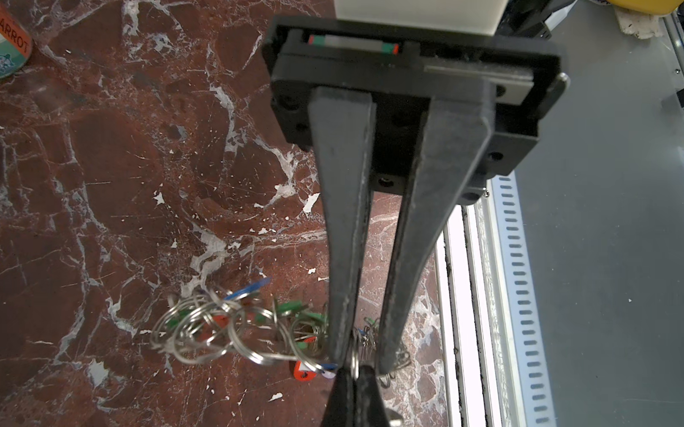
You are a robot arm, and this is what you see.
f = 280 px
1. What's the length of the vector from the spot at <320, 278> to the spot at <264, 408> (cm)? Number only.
12.6
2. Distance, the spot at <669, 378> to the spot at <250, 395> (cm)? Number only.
51.8
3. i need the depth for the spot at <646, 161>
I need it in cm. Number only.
43.8
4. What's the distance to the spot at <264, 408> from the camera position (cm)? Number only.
27.3
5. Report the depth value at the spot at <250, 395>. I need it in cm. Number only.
27.4
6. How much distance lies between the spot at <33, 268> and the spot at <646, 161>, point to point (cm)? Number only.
80.7
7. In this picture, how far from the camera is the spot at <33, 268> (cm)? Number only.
27.9
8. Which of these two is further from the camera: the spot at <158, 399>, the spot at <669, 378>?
spot at <669, 378>
